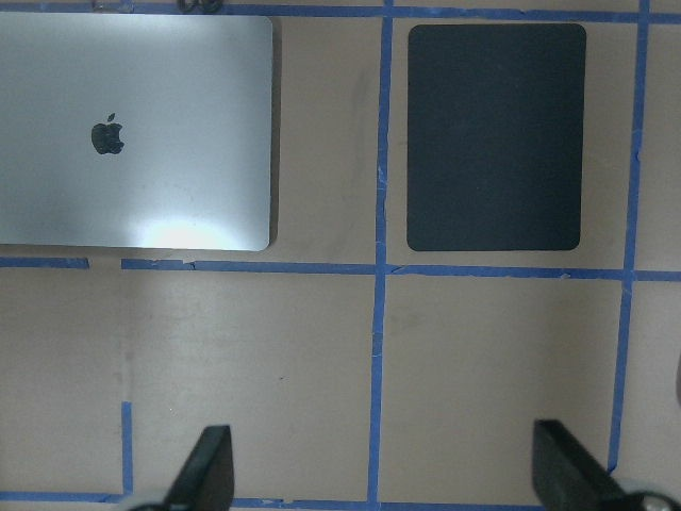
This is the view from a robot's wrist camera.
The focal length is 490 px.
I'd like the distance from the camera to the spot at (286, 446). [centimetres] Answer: around 49.3 cm
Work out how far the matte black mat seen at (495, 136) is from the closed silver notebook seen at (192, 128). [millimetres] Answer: around 282 mm
